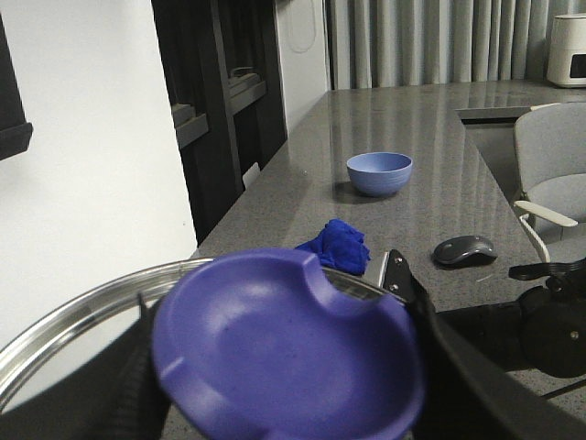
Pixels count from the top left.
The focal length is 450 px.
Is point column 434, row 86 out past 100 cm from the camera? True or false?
true
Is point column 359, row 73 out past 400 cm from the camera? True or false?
false
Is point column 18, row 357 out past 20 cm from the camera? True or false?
false
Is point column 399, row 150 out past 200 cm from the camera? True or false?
false
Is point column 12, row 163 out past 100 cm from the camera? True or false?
false
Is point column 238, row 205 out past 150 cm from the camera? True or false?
false
